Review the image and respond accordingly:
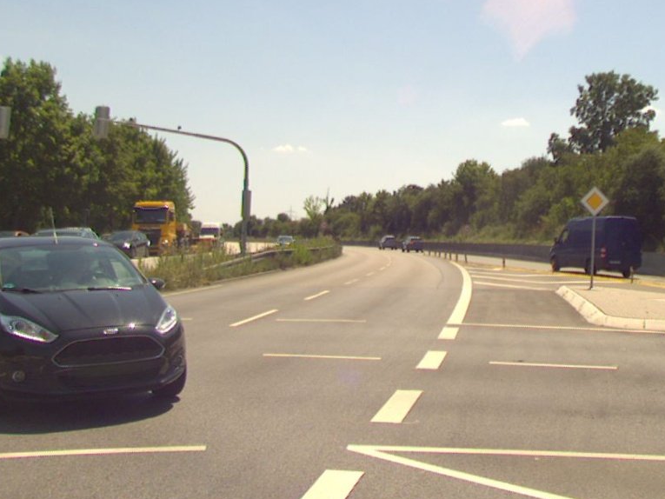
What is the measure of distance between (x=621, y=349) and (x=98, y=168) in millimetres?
52097

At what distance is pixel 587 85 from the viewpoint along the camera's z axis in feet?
225

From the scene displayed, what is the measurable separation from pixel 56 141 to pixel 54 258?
50.1 meters

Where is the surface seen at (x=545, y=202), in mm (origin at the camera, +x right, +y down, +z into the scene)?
(15618, -3382, 62509)

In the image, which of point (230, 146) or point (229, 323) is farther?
point (230, 146)

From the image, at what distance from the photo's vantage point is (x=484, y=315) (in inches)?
677

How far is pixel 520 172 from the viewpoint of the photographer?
70.1 meters

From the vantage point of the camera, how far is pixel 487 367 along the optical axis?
34.3ft

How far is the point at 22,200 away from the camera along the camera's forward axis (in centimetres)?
5846

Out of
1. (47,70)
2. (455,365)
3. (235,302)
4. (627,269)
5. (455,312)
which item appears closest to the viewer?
(455,365)

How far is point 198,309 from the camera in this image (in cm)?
1820

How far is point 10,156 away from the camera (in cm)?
5787

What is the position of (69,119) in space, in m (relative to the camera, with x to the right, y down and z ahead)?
(-17.91, -8.70, 60.01)

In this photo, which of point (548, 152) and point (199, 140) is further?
point (548, 152)

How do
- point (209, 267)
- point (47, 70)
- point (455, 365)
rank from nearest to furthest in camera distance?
point (455, 365) < point (209, 267) < point (47, 70)

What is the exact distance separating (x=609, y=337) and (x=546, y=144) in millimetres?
57010

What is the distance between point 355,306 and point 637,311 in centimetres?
597

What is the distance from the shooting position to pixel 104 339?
807 centimetres

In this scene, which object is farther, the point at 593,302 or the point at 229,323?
the point at 593,302

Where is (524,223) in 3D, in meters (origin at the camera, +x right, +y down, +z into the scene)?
(15.08, -1.93, 66.92)

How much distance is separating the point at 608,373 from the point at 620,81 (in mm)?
62208

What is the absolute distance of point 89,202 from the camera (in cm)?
7017

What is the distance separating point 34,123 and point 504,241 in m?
36.2
